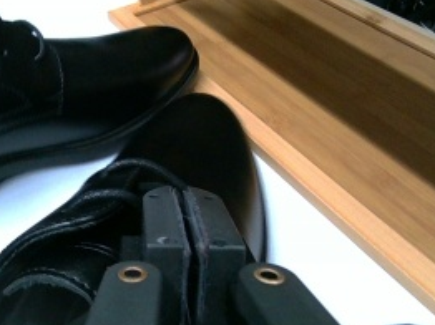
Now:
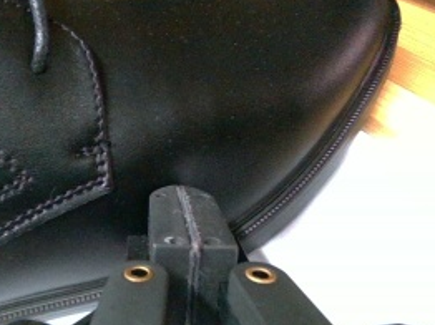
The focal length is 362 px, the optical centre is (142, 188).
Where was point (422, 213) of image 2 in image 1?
[331, 246]
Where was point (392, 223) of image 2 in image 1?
[316, 251]
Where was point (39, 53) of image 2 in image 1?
moved
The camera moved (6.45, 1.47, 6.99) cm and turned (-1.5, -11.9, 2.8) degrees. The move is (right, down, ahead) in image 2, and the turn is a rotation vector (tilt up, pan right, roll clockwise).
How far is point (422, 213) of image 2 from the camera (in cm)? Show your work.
Same point in image 1: (331, 246)
Lens distortion: small
Corrected for the turn = (331, 246) rotated by (1.5, 11.9, -2.8) degrees = (442, 232)
Parallax in x = 442 - 422 = 20 px
Pixels from centre = 442 - 142 = 300 px
Depth = (focal length * move right - pixels from centre * move ahead) / parallax = (362 * 6.45 - 300 * 6.99) / 20 = (2334.9 - 2097) / 20 = 237.9 / 20 = 11.9 cm
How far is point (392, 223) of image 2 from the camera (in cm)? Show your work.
Same point in image 1: (316, 251)
Lens distortion: small
Corrected for the turn = (316, 251) rotated by (1.5, 11.9, -2.8) degrees = (423, 238)
Parallax in x = 423 - 392 = 31 px
Pixels from centre = 423 - 142 = 281 px
Depth = (focal length * move right - pixels from centre * move ahead) / parallax = (362 * 6.45 - 281 * 6.99) / 31 = (2334.9 - 1964.19) / 31 = 370.71 / 31 = 12.0 cm
